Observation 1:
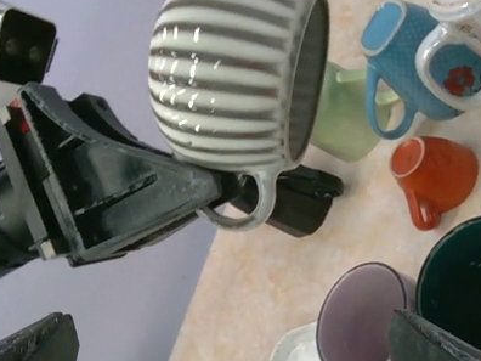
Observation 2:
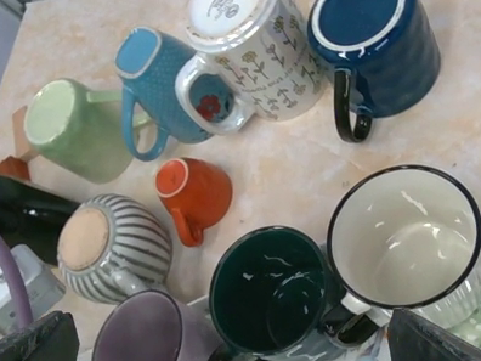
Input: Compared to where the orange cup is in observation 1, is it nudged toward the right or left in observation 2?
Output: Left.
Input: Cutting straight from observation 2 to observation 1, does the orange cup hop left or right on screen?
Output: Right.
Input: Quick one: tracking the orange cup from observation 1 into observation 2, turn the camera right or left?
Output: Left.
